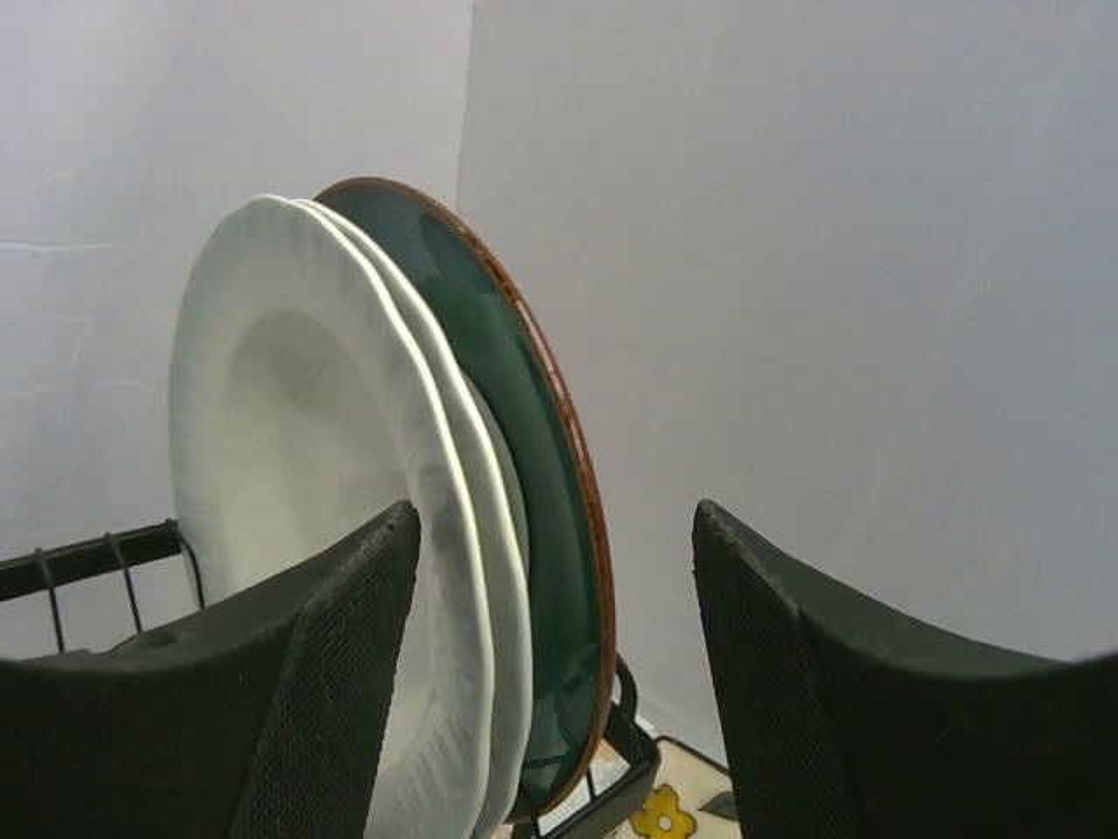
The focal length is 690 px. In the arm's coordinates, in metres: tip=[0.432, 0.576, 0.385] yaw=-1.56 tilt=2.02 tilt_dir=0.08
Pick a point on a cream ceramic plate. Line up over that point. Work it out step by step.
Cream ceramic plate: pixel (308, 418)
Where the gripper would land: (549, 538)
Offset right in the image: about -0.084 m
Offset up in the image: about 0.090 m
Image right, in the arm's axes = (cos(yaw), sin(yaw)) = (cos(-1.56), sin(-1.56)) = (0.011, -1.000)
Image up, in the arm's axes = (-sin(yaw), cos(yaw)) = (1.000, 0.011)
Move = offset right * image right + offset up * image up = -0.084 * (0.011, -1.000) + 0.090 * (1.000, 0.011) = (0.089, 0.085) m
New position = tip + move = (0.432, 0.576) + (0.089, 0.085) = (0.521, 0.661) m
Length of the move = sqrt(0.089^2 + 0.085^2) = 0.123 m
Lined up before moving (within 0.02 m)? 0.123 >= 0.02, so no
